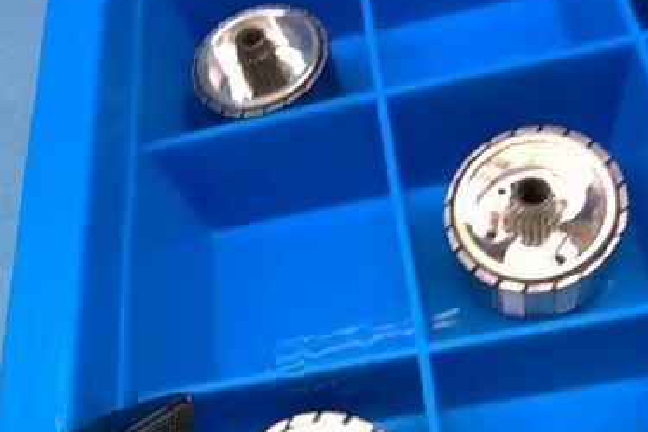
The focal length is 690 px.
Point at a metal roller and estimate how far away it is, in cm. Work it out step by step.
Pixel: (538, 199)
Edges: (484, 143), (597, 287)
Size in the image = √((597 − 484)² + (287 − 143)²) = 183 px
True size ≈ 4.0 cm
Distance from the camera = focal length × true size / size in the image = 690 × 4.0 / 183 = 15.1 cm
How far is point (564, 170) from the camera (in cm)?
14.6
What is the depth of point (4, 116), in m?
0.220
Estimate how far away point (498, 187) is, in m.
0.148
